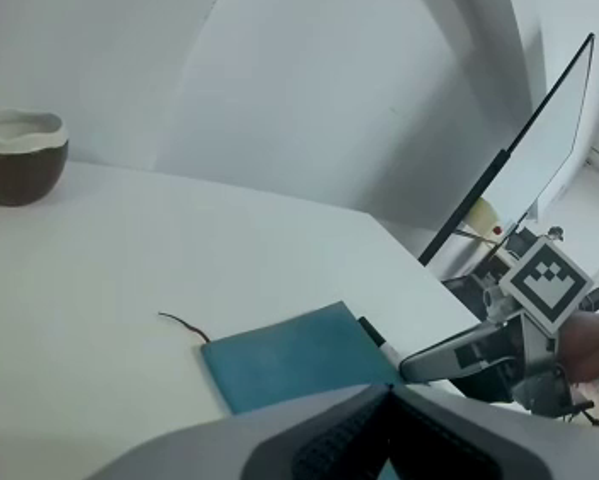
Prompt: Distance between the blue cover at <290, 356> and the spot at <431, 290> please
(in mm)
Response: Around 364 millimeters, point to point.

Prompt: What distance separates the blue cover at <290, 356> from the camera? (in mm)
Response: It's roughly 207 millimeters from the lens.

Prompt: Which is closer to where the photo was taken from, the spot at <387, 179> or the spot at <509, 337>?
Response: The nearer one is the spot at <509, 337>.

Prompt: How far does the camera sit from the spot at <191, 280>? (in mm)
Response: It's roughly 249 millimeters from the lens.

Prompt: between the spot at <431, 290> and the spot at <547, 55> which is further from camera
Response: The spot at <547, 55> is farther.

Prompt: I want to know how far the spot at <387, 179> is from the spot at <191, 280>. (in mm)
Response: Close to 836 millimeters.

